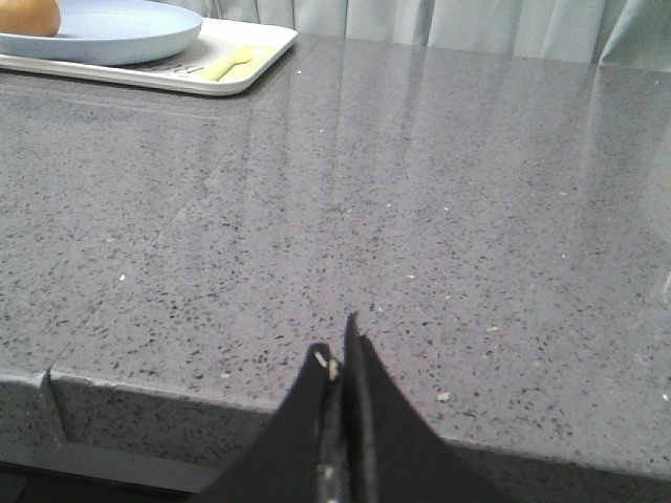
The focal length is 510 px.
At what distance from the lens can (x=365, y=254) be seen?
259mm

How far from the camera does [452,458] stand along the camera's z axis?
0.07 m

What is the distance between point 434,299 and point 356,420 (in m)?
0.15

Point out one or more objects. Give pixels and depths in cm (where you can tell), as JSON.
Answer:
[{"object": "plate", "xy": [115, 30]}, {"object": "tray", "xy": [252, 65], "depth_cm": 51.5}]

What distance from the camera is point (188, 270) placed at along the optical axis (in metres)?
0.24

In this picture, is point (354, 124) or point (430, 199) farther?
point (354, 124)

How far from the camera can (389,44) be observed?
681mm

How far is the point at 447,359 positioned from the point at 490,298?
0.05 meters

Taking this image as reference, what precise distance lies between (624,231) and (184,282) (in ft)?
0.81

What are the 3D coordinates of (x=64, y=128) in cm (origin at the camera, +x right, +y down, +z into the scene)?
(-18.6, -7.7, 36.2)

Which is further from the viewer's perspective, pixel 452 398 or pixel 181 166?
pixel 181 166

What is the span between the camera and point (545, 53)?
676mm

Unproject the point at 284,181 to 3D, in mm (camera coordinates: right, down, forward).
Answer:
(-30, -36, 321)

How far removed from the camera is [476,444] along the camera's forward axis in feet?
0.56

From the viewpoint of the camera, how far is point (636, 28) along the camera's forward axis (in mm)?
657

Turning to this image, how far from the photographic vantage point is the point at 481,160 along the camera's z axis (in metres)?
0.37

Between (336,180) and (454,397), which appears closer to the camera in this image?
(454,397)

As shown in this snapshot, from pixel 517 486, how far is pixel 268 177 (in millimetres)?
218
